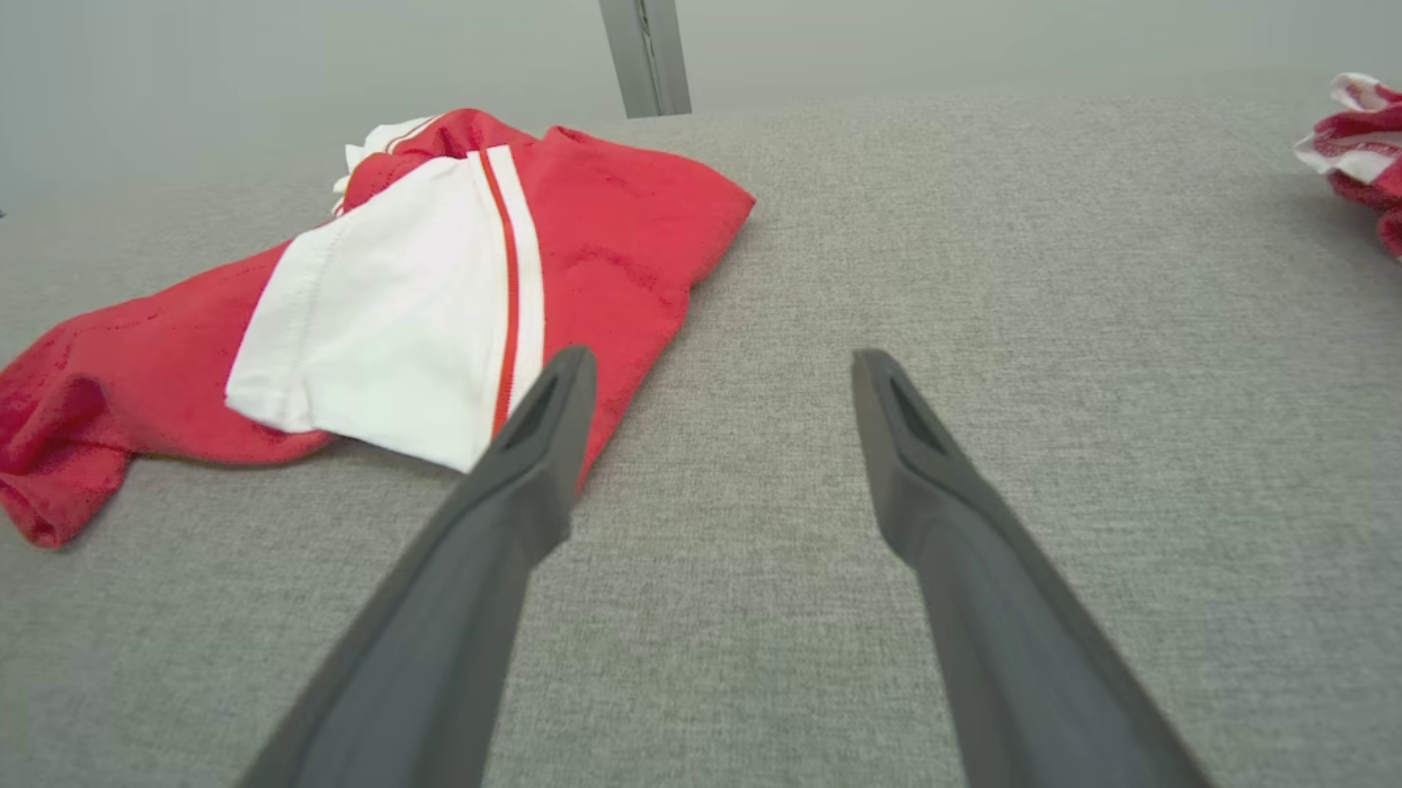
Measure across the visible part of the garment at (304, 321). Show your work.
True span: about 26.5 cm
Edges: (6, 365), (716, 262)
Apparent span = sqrt((716 - 6)^2 + (365 - 262)^2) = 717 px
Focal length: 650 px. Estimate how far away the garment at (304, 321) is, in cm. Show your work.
Depth = focal length * true span / apparent span = 650 * 26.5 / 717 = 24.0 cm
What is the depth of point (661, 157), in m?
0.265
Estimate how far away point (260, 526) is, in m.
0.199
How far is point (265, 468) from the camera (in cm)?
21.7
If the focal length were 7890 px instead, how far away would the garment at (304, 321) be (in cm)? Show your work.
Depth = focal length * true span / apparent span = 7890 * 26.5 / 717 = 291.6 cm
